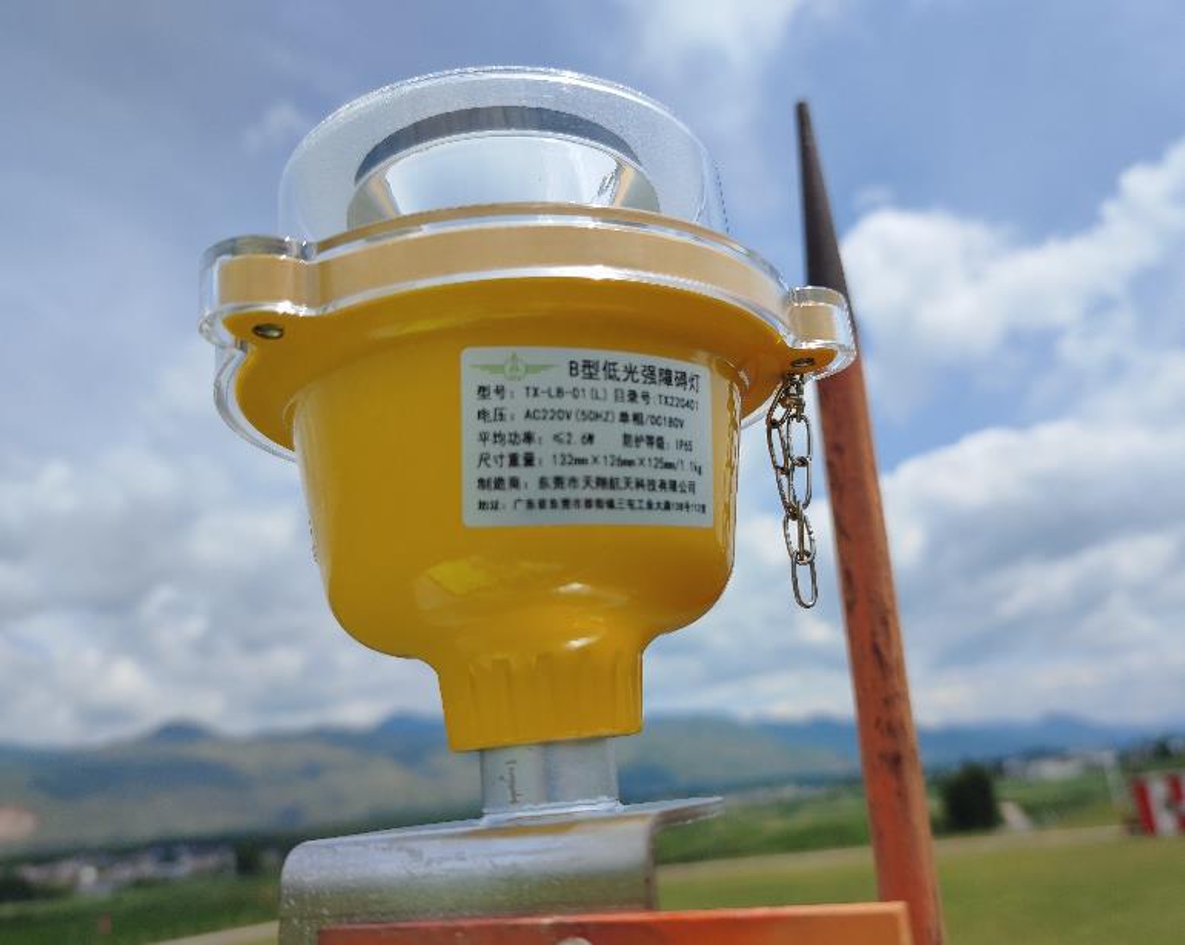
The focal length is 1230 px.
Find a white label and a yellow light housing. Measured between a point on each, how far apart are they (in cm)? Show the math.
White label: at (584, 437), depth ≈ 22.9 cm
Yellow light housing: at (511, 383), depth ≈ 22.8 cm
Offset in the image plane ≈ 1.7 cm
Depth offset = 22.9 - 22.8 = 0.1 cm
Total distance = √(offset in the image plane² + depth offset²) = √(1.7² + 0.1²) = 1.7 cm
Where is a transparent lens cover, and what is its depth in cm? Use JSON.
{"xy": [495, 151], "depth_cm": 25.1}
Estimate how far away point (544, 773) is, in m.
0.234
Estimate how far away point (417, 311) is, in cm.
22.6
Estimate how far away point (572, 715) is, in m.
0.235
